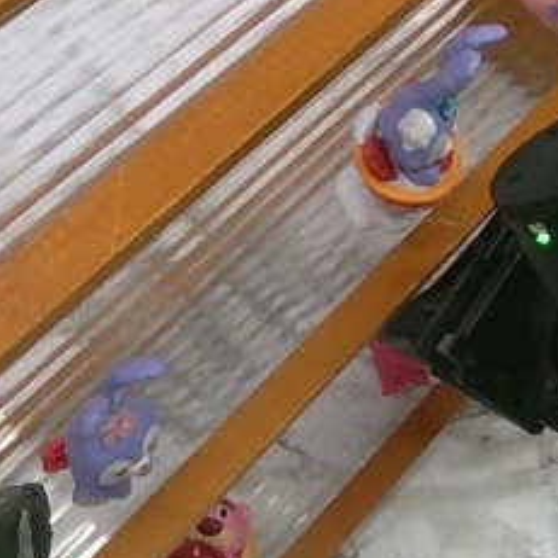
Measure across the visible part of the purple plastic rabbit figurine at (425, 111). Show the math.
Actual size ≈ 6.0 cm
Edge pixels: (399, 169), (464, 29)
Apparent size = √((464 - 399)² + (169 - 29)²) = 154 px
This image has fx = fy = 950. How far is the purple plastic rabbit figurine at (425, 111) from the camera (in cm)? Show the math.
Distance from the camera = focal length × actual size / apparent size = 950 × 6.0 / 154 = 37.0 cm
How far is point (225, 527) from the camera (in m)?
0.474
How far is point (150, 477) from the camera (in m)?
0.372
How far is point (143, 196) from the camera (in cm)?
28.0
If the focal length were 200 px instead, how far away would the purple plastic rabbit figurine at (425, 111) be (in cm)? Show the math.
Distance from the camera = focal length × actual size / apparent size = 200 × 6.0 / 154 = 7.8 cm
